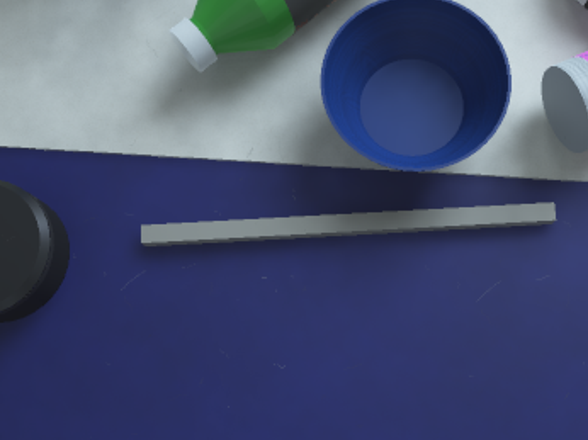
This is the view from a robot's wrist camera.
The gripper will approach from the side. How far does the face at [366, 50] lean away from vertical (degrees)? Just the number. 34
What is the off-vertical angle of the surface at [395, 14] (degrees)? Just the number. 27
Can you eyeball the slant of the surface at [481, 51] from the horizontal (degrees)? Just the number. 61
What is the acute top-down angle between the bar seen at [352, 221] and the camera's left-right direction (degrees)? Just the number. 2
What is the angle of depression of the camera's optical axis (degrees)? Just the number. 73
